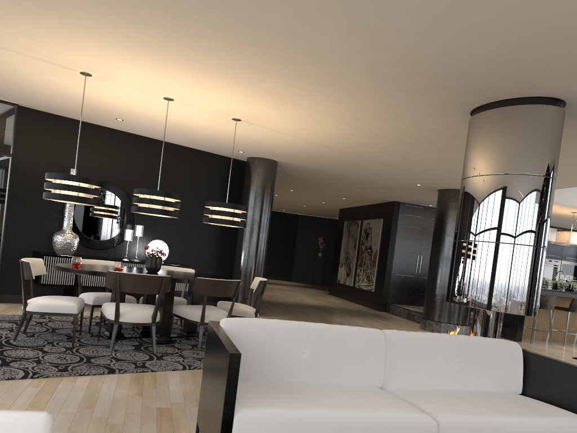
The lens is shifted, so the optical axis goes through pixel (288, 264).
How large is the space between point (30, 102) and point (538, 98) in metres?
6.06

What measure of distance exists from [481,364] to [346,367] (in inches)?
34.9

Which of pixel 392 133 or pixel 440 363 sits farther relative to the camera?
pixel 392 133

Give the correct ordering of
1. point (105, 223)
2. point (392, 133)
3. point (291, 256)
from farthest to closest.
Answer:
point (291, 256)
point (105, 223)
point (392, 133)

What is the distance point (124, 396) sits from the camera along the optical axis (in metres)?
3.62

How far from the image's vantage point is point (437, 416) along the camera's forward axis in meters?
2.37

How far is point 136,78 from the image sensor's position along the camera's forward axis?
5.00 metres

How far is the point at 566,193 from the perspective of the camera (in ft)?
31.9

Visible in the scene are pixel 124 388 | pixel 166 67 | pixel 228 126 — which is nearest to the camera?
pixel 124 388

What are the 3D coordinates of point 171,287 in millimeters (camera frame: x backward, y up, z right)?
(-5512, -262, -1296)

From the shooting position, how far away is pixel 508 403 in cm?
272

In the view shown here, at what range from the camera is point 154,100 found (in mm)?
5756

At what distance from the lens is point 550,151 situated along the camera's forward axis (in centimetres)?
418

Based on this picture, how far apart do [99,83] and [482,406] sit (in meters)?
4.91

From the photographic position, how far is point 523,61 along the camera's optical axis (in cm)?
355

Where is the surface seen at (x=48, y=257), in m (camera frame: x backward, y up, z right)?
(-6.68, 0.09, -3.22)

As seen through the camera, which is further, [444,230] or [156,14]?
[444,230]

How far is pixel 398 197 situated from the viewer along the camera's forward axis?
11507 millimetres

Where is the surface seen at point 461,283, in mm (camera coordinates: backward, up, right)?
(-4556, -180, 1587)

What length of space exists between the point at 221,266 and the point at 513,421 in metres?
7.00

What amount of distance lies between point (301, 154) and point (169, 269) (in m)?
2.84

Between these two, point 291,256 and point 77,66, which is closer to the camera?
point 77,66

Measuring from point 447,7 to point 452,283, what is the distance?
252 cm
